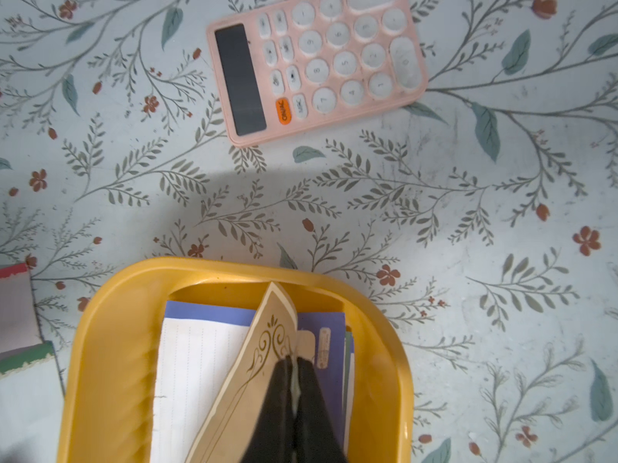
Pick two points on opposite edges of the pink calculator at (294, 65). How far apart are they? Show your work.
Real size ≈ 14.0 cm
Edge pixels: (218, 86), (416, 34)
Size in the image = √((416 − 218)² + (86 − 34)²) = 205 px
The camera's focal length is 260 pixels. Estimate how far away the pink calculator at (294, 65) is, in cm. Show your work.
Depth = focal length × real size / size in the image = 260 × 14.0 / 205 = 17.8 cm
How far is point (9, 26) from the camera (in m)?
0.22
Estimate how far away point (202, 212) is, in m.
0.20
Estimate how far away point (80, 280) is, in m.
0.20
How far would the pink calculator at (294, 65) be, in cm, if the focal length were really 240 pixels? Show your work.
Depth = focal length × real size / size in the image = 240 × 14.0 / 205 = 16.4 cm
